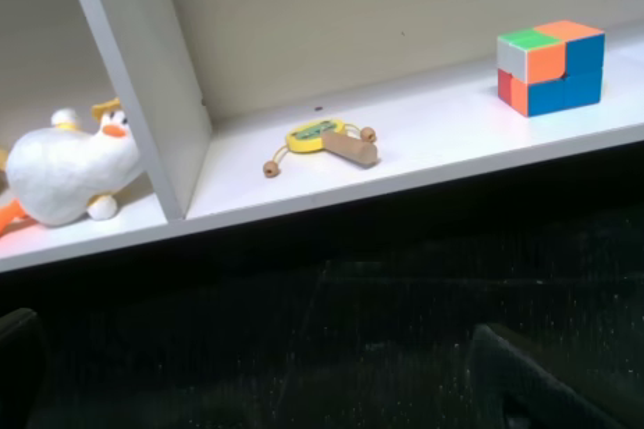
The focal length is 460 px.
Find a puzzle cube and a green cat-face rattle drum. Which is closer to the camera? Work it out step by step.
Puzzle cube: pixel (550, 55), depth ≈ 30.7 cm
Green cat-face rattle drum: pixel (322, 135), depth ≈ 36.4 cm
Compare the depths: 30.7 < 36.4
Closer to the camera: puzzle cube
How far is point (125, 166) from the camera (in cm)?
34.4
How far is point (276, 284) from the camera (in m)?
0.379
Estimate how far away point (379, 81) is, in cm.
47.9
